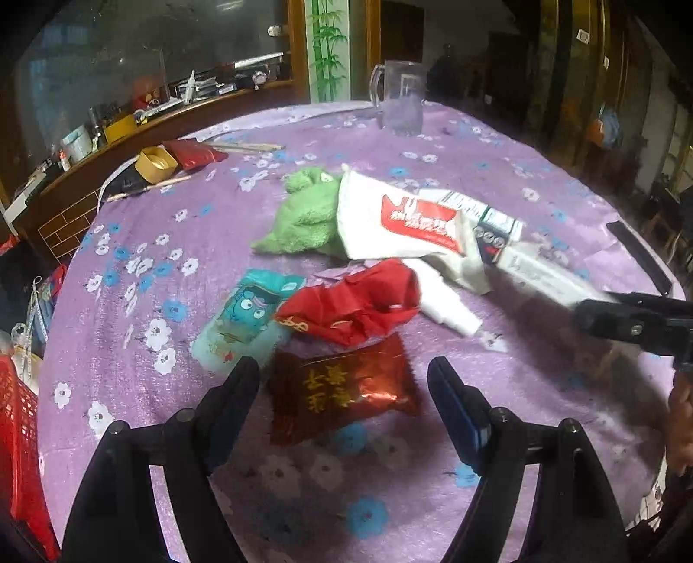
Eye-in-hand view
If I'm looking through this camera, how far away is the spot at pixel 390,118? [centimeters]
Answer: 43.3 cm
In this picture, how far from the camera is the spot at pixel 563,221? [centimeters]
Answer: 25.9 cm
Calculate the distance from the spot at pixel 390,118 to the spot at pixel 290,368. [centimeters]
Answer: 49.1 cm
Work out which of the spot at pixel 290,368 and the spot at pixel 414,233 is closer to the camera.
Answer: The spot at pixel 290,368
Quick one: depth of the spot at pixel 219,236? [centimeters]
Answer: 23.9 cm
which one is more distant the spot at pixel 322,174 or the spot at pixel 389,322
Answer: The spot at pixel 322,174
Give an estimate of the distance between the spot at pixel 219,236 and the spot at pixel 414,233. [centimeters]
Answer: 18.4 cm
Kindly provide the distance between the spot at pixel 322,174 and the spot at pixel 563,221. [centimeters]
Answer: 31.8 cm
